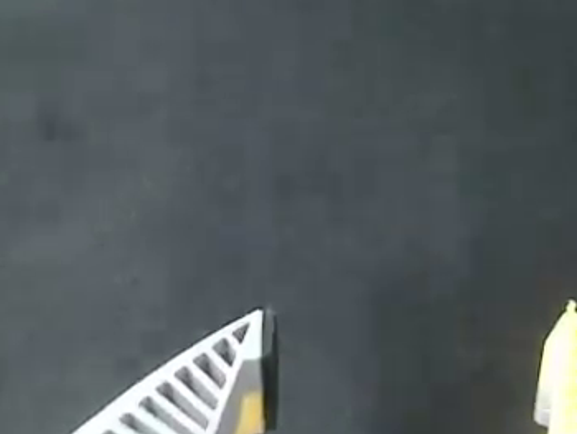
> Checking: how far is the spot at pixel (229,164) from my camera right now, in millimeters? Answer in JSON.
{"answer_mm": 191}
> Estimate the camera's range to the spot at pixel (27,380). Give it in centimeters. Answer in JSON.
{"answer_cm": 19.0}
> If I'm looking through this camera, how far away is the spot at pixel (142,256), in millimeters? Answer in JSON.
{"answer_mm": 190}
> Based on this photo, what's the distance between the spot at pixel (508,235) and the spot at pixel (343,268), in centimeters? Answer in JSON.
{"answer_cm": 3.8}
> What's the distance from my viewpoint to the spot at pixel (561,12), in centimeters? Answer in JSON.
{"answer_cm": 17.4}
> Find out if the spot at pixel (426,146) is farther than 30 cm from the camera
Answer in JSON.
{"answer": false}
